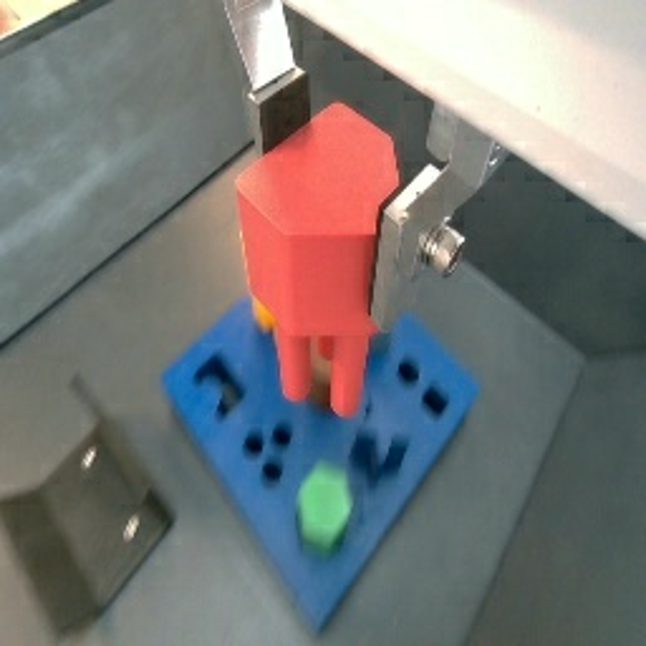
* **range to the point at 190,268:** 0.516 metres
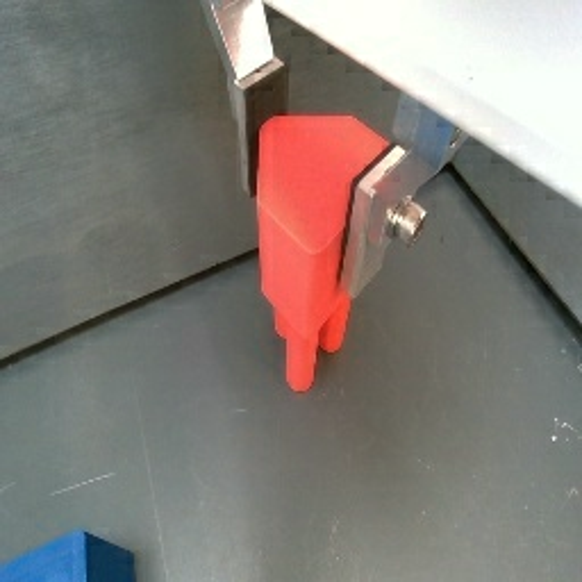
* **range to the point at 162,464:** 0.181 metres
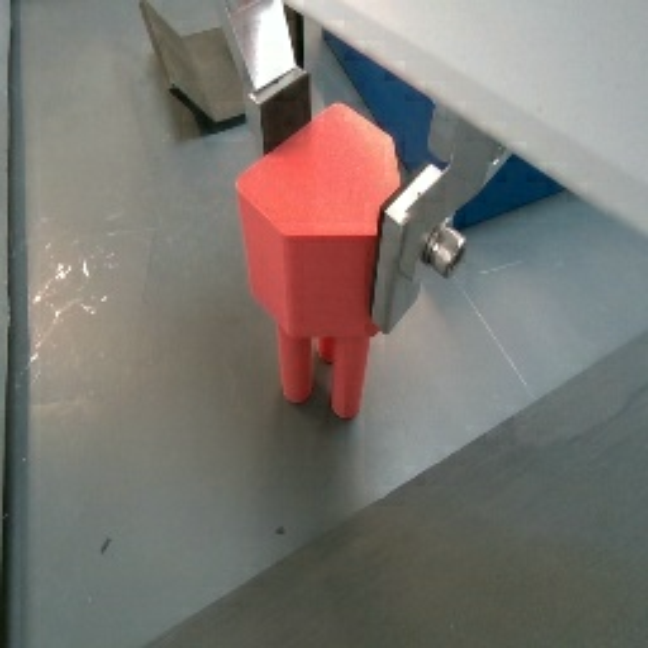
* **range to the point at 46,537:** 0.175 metres
